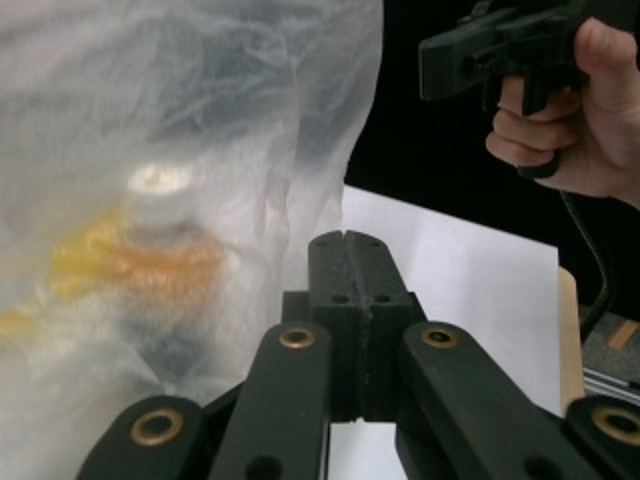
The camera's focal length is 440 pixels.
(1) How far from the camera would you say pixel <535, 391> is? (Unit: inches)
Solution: 13
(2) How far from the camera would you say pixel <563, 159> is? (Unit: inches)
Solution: 11
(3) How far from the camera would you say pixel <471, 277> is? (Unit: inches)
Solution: 17
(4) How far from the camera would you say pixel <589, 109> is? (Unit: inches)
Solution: 10
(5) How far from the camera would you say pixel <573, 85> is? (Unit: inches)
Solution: 10
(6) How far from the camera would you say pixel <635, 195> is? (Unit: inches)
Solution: 11
